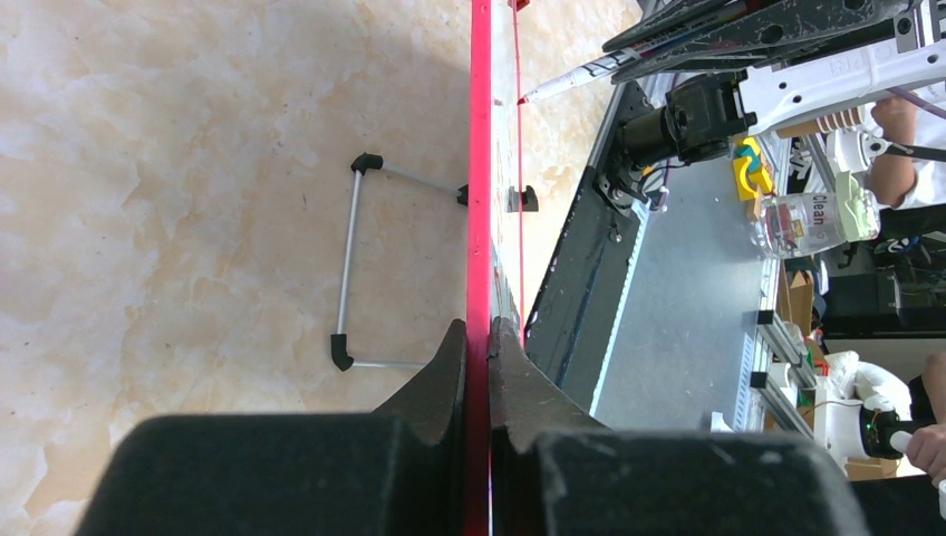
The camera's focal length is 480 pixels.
Tell me whether the jaws would still fall short of the white marker near (596, 69) once pushed 30 cm along their axis. Answer: nope
Left of the end effector or right of it, where's the white marker near (596, 69)? Answer: right
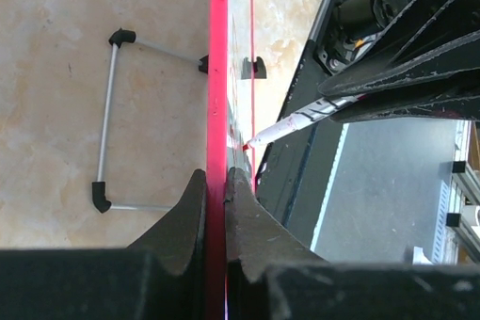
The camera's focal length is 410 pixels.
Tell me whether the jaws would still fall short of the marker near (324, 107) once pushed 4.6 cm along their axis. Answer: yep
Left of the end effector or right of it, where's the marker near (324, 107)? Answer: right
